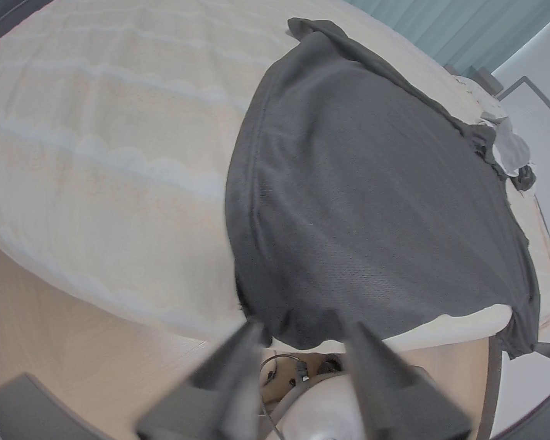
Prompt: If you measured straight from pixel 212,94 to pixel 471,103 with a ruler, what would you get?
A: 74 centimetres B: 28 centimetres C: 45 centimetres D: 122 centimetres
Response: D

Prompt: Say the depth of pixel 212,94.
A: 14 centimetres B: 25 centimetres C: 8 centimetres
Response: A

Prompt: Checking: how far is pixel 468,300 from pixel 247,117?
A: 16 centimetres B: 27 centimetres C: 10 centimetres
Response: B

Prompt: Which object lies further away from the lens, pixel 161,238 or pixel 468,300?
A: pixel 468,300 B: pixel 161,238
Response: A

